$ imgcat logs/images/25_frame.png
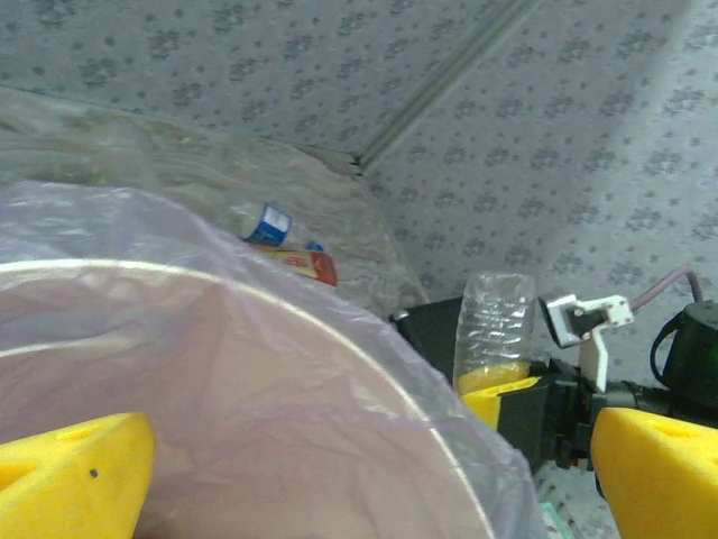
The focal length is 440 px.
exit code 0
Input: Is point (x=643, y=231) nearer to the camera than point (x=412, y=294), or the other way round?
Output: point (x=643, y=231)
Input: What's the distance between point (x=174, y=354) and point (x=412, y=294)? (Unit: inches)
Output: 24.8 inches
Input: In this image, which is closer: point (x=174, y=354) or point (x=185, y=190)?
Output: point (x=174, y=354)
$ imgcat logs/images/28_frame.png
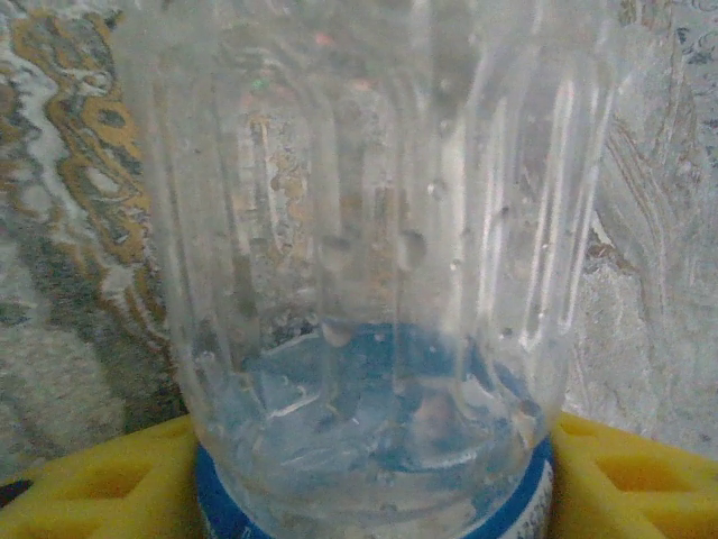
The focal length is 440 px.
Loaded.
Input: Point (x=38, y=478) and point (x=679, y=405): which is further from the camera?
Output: point (x=679, y=405)
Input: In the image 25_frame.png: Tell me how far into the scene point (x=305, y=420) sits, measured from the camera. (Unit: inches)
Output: 8.9 inches
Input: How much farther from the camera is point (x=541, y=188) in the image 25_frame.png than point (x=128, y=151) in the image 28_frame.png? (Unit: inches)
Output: 27.1 inches
